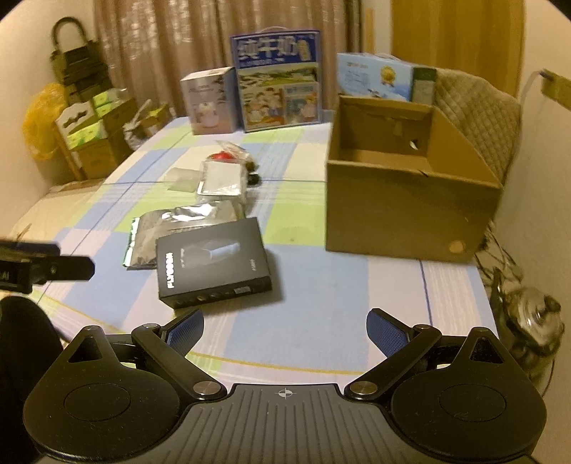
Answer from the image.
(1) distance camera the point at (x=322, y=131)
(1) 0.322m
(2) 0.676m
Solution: (2) 0.676m
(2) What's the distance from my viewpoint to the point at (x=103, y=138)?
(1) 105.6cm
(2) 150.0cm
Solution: (1) 105.6cm
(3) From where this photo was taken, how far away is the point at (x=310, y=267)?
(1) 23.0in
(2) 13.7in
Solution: (2) 13.7in
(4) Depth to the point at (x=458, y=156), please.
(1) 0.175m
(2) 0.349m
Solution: (2) 0.349m
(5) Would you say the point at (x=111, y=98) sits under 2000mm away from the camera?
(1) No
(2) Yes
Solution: (2) Yes
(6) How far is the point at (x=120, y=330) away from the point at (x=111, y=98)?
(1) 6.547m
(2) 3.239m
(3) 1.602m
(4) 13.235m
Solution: (3) 1.602m
